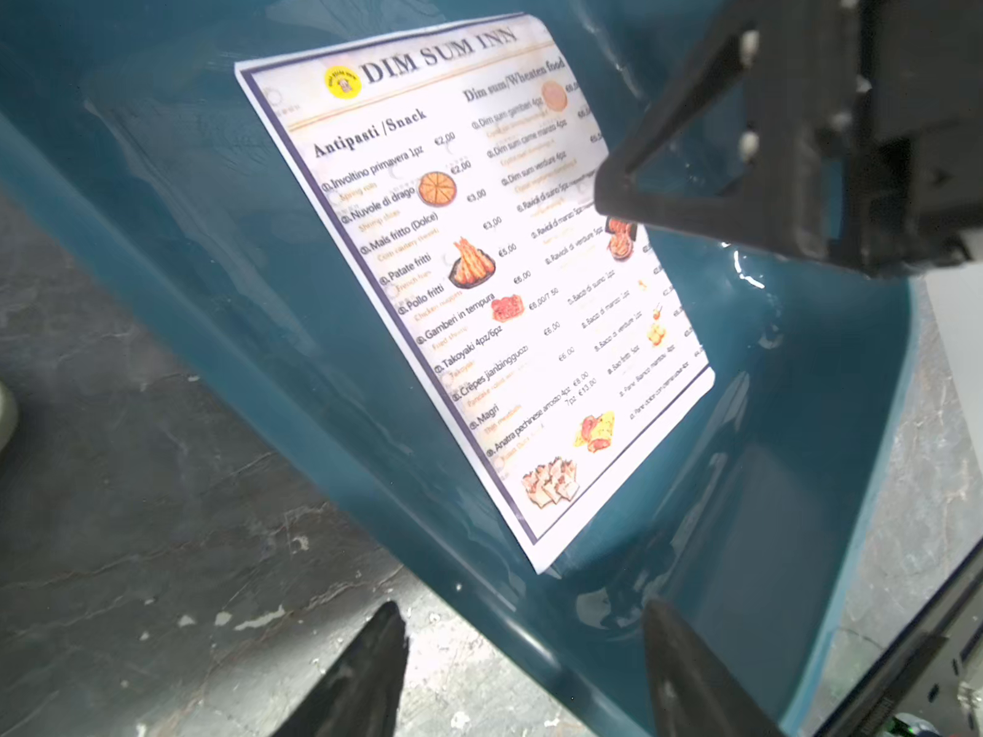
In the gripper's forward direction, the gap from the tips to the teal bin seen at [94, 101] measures 8.1 cm.
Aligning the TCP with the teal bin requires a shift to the left.
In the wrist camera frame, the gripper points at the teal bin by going up.
